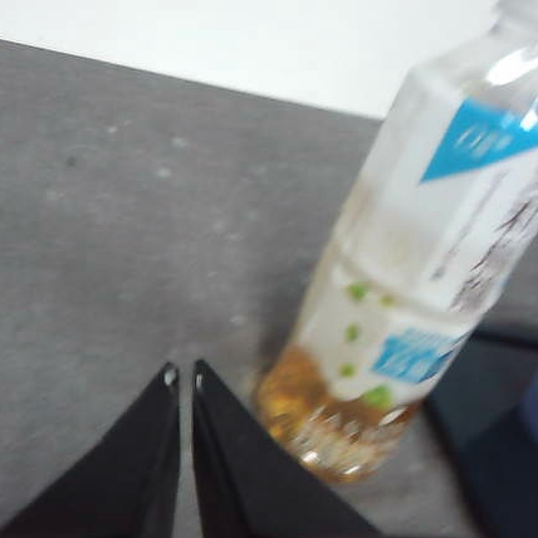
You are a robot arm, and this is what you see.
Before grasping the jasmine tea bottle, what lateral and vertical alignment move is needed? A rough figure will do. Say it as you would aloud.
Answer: Right by seventy-nine millimetres, up by four millimetres.
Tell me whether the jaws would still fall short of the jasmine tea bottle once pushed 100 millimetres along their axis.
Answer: No.
